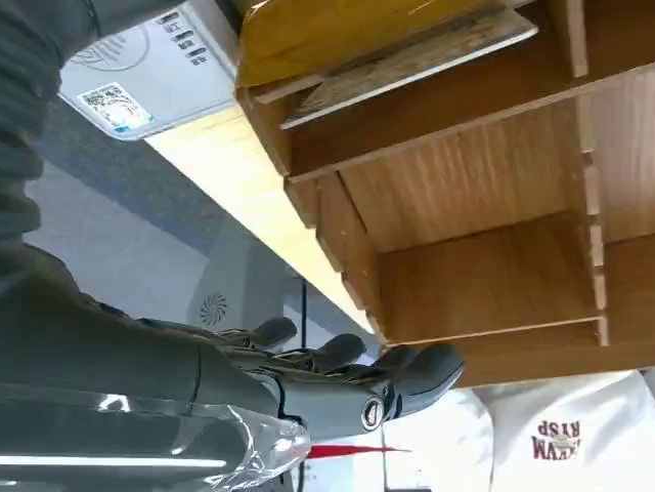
What's the difference between how far the surface at x=106, y=169 is and how far the surface at x=601, y=100 is from the camera? Report lengths in mm. Answer in a sentence.
Compared with the surface at x=601, y=100, the surface at x=106, y=169 is farther from the lens by 1454 millimetres.
Quick one: depth of the surface at x=425, y=40? Report lengths in mm. Answer in a sentence.
The scene depth at the surface at x=425, y=40 is 126 millimetres.
Can you tell me whether the surface at x=129, y=199 or the surface at x=487, y=432 is closer to the camera? Answer in a sentence.
Comparing the surface at x=129, y=199 and the surface at x=487, y=432, the smaller distance from the camera belongs to the surface at x=487, y=432.
the depth at the surface at x=444, y=121? Report lengths in mm. Answer in a sentence.
Measured from the camera, the surface at x=444, y=121 is 147 millimetres away.
Range to the surface at x=619, y=220? Report lengths in mm. Answer in a sentence.
By my estimate, the surface at x=619, y=220 is 213 millimetres from the camera.
